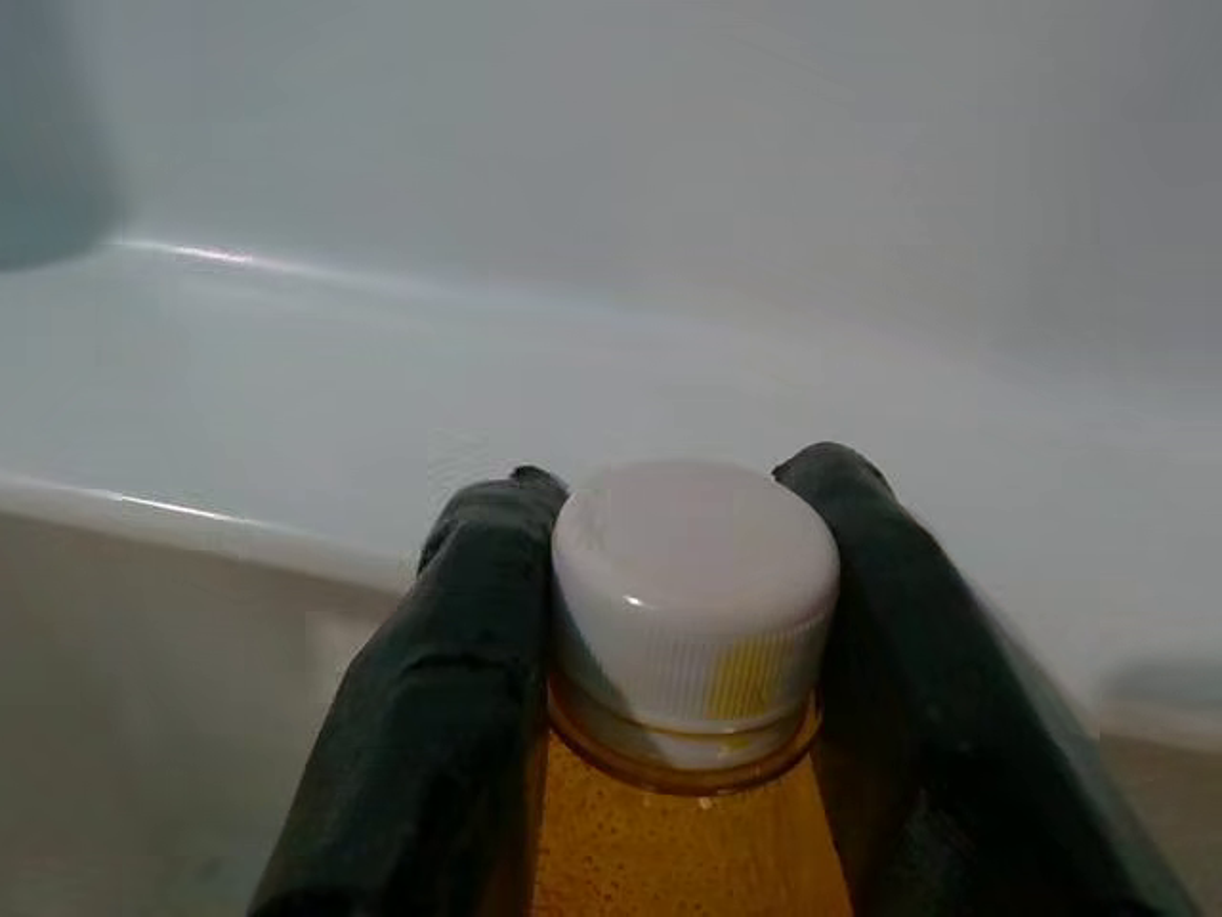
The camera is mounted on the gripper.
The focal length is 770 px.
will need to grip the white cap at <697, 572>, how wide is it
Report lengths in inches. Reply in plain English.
The physical width of the white cap at <697, 572> comes out to 1.0in.

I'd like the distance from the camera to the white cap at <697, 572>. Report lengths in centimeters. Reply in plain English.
The distance from the camera to the white cap at <697, 572> is 6.9cm.

